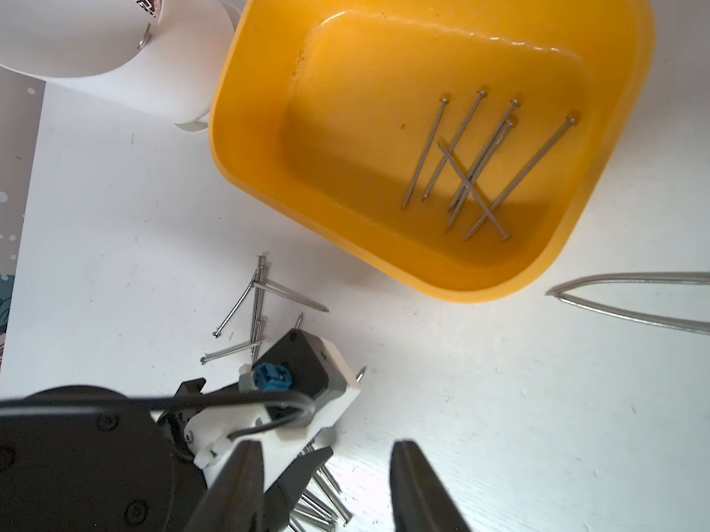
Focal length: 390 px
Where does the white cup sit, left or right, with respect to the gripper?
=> left
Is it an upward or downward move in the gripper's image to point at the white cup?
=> up
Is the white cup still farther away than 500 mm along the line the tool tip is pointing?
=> No
